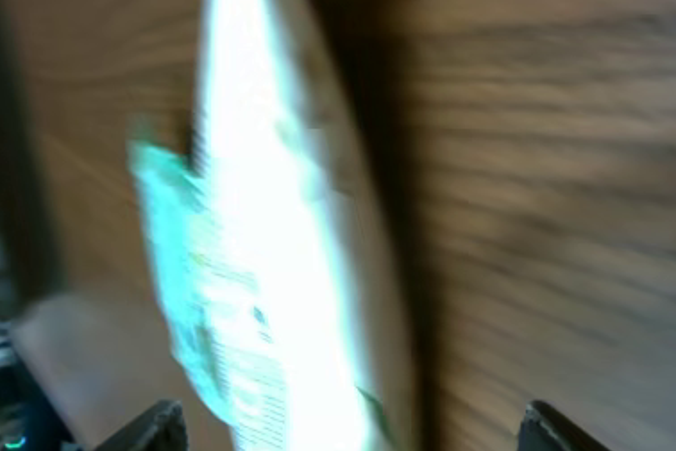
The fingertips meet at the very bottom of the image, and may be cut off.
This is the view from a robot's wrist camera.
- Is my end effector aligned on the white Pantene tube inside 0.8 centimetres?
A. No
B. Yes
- A
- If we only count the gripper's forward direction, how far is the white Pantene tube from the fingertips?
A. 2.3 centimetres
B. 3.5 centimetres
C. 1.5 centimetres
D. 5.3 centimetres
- D
